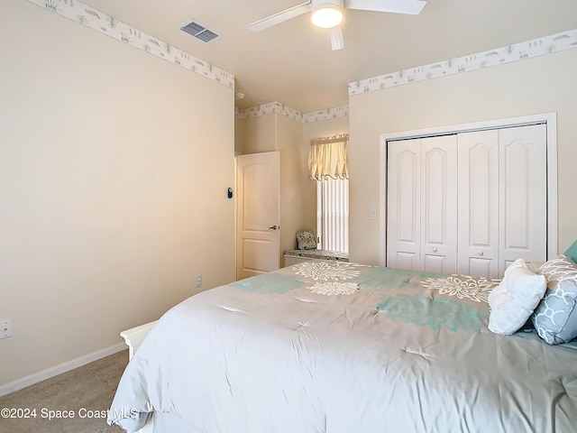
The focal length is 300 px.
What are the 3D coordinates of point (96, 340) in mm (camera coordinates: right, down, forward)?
(-1486, 957, 2352)

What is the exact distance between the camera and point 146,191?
2.69 meters

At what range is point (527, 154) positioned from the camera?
108 inches

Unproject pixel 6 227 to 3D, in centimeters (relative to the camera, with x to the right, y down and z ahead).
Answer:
(-177, 7, 191)

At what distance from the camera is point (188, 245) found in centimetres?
308

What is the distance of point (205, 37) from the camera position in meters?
2.69

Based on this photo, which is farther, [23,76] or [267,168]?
[267,168]

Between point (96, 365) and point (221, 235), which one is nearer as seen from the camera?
point (96, 365)

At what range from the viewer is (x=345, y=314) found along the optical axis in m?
1.33

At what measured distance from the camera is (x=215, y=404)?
1.14m

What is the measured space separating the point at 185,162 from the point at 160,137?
13.1 inches

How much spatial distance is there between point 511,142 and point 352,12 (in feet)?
6.09

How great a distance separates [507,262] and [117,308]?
3.46 metres

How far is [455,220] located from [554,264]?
1.91 metres

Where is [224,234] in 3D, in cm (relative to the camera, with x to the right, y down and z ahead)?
(-73, 20, 350)

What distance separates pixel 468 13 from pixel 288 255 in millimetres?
3203

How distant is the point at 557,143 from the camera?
2611 mm

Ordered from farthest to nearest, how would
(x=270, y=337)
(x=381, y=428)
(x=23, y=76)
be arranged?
(x=23, y=76), (x=270, y=337), (x=381, y=428)

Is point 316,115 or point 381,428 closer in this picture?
point 381,428

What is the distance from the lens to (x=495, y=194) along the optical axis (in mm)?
2875

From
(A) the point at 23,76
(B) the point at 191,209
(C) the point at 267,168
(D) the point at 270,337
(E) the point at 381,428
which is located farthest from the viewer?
(C) the point at 267,168

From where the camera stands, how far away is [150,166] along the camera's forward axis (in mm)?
2717

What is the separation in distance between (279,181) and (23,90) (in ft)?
8.85
